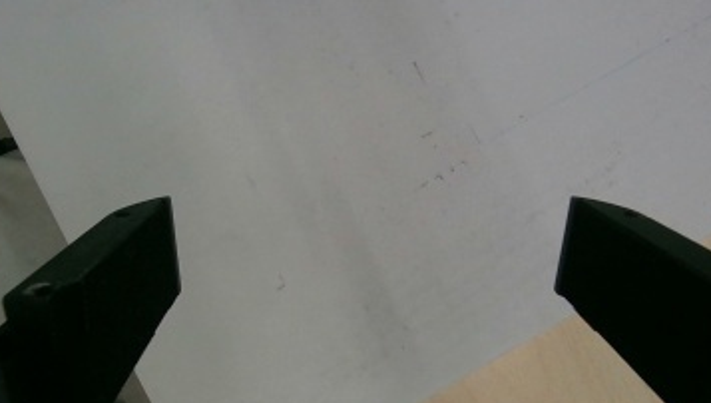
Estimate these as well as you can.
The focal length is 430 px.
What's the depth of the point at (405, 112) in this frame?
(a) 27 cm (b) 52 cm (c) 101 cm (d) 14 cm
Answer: (a)
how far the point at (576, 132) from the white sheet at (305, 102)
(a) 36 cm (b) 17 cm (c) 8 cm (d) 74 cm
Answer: (b)
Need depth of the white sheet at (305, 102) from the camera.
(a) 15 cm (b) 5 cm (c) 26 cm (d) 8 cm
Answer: (c)
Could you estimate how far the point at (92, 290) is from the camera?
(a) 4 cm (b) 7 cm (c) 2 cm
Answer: (b)
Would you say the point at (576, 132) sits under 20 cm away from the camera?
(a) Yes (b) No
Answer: (b)
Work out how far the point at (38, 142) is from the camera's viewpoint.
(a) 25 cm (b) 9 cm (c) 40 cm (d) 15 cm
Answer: (a)
